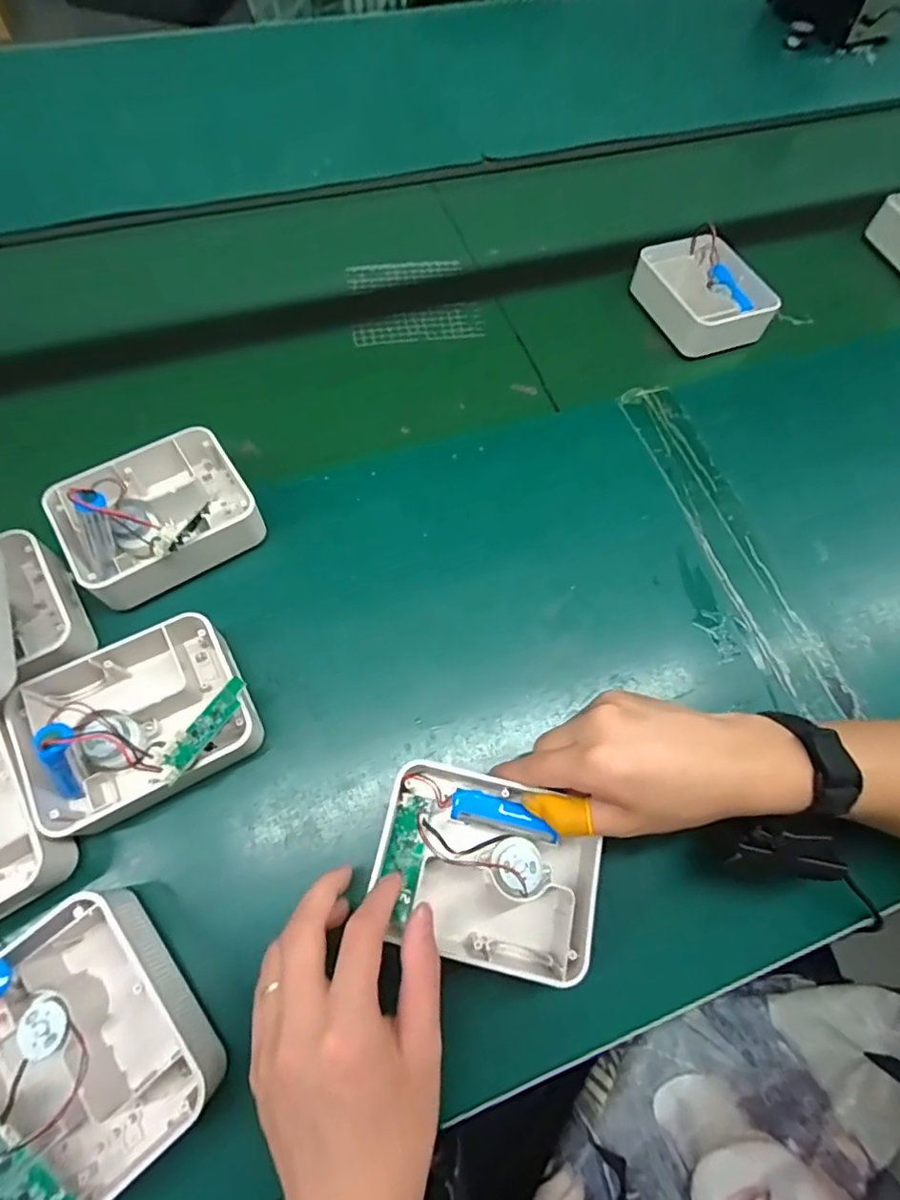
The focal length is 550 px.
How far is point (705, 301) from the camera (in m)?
0.56
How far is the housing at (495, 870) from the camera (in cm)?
33.9
